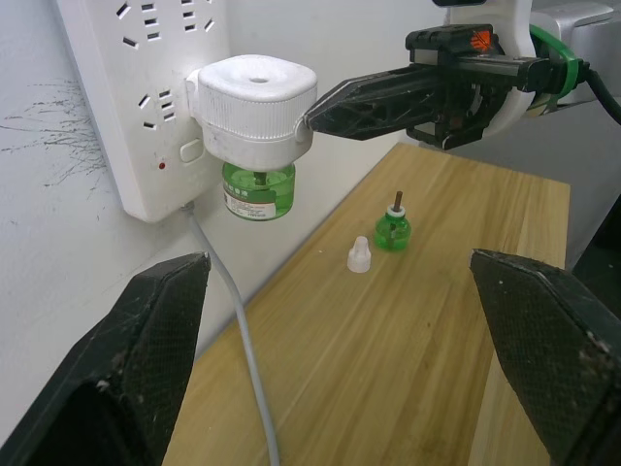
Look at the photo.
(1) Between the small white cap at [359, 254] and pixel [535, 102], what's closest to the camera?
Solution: Pixel [535, 102]
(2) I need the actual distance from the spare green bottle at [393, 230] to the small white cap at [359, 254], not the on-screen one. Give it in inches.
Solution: ~2.2 in
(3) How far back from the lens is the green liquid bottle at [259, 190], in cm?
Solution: ~20.8 cm
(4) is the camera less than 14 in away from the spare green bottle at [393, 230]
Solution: No
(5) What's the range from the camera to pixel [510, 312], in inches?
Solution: ~3.3 in
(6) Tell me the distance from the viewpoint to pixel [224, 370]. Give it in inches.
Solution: ~13.4 in
